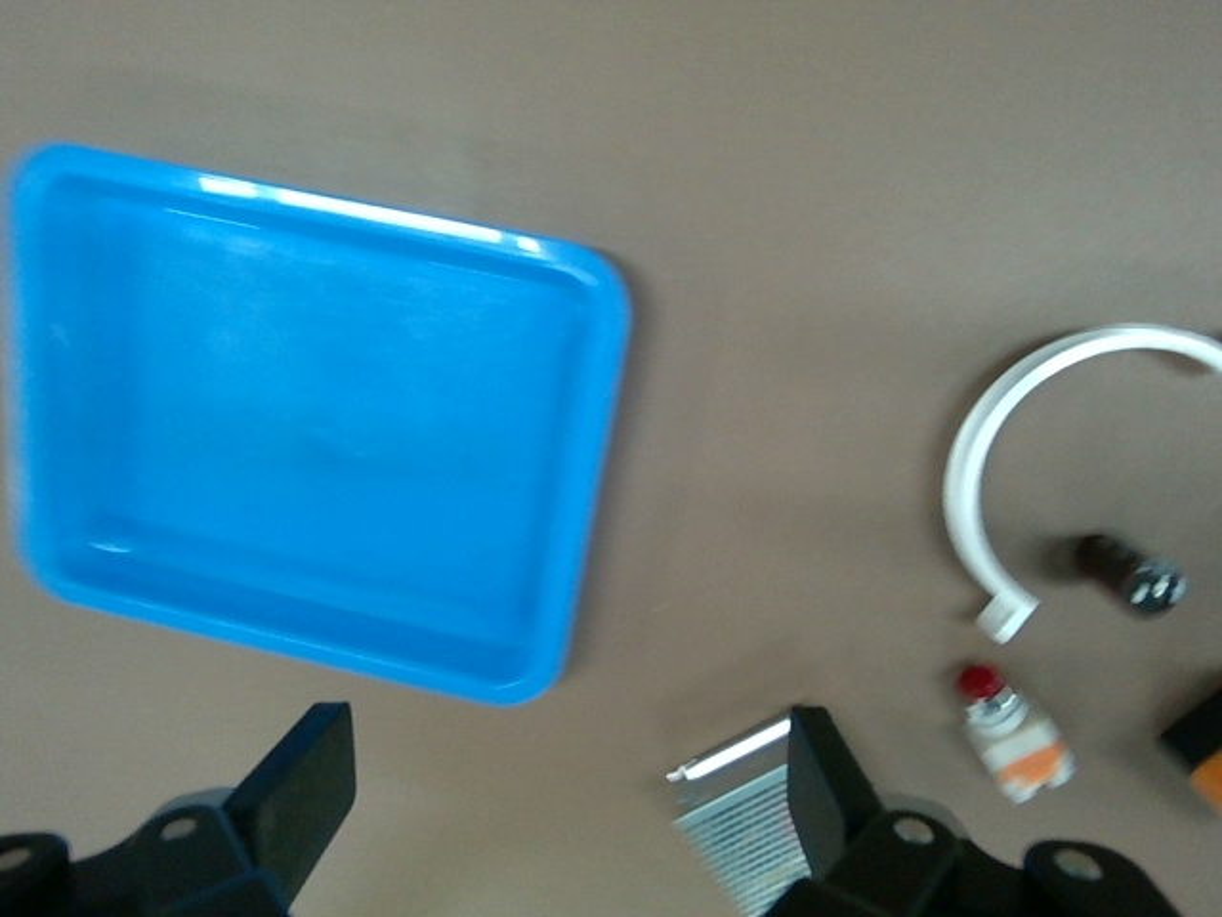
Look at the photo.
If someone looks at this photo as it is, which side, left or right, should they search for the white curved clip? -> right
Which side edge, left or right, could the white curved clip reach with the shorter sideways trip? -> right
